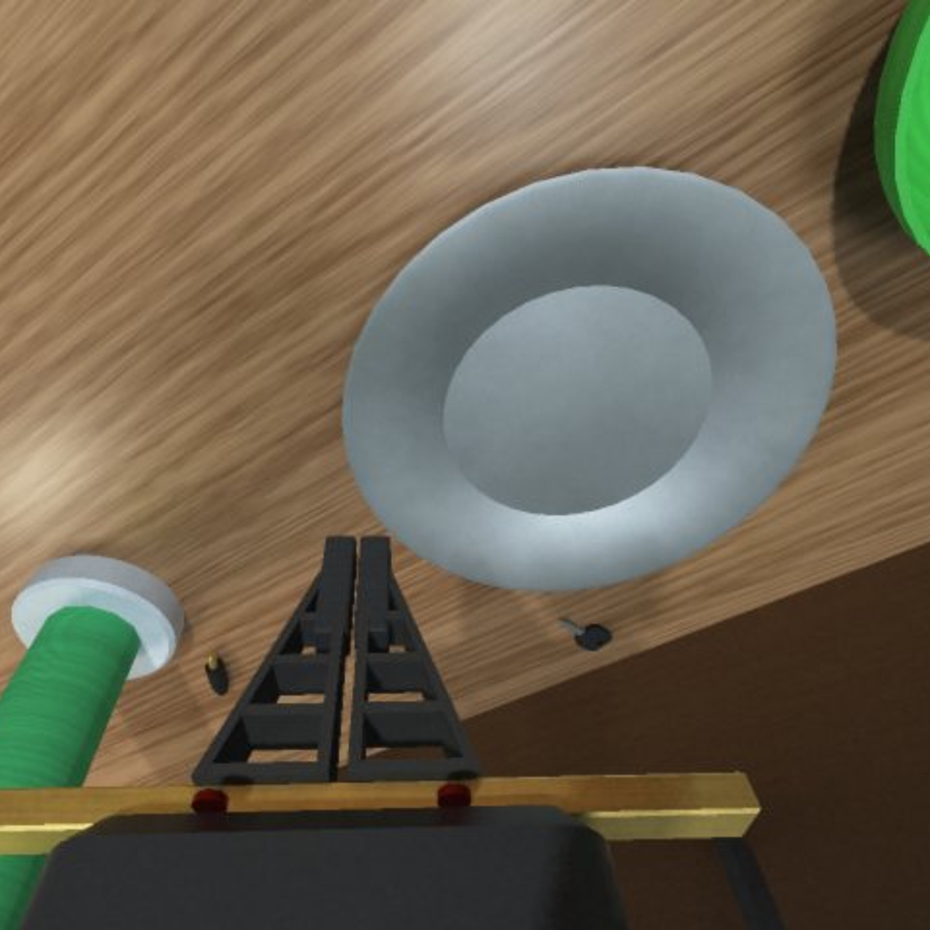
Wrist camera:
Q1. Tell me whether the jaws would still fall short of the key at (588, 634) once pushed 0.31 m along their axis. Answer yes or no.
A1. No

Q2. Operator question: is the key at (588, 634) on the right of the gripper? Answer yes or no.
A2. Yes

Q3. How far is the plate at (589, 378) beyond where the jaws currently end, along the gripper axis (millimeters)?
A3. ~140 mm

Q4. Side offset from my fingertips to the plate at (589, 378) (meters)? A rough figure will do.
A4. 0.09 m right

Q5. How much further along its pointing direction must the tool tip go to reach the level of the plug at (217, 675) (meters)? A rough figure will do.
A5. ~0.13 m

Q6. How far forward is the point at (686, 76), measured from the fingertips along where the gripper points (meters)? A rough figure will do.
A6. ~0.14 m

